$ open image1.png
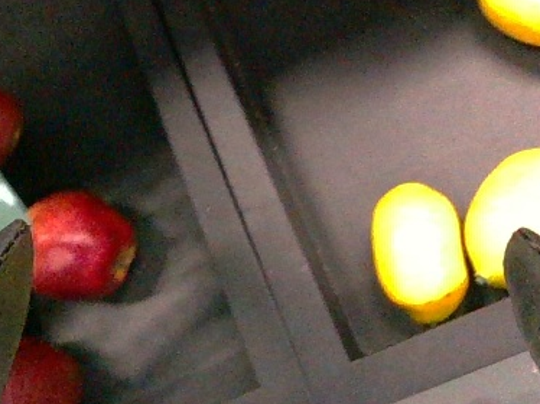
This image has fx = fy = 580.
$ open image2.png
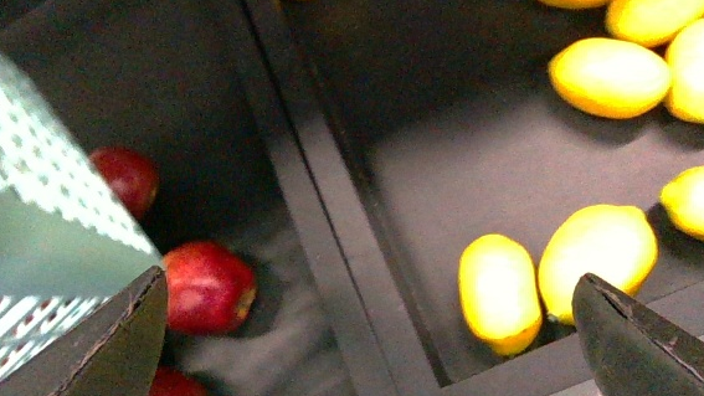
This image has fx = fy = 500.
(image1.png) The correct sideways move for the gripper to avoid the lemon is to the left.
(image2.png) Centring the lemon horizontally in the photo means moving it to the left.
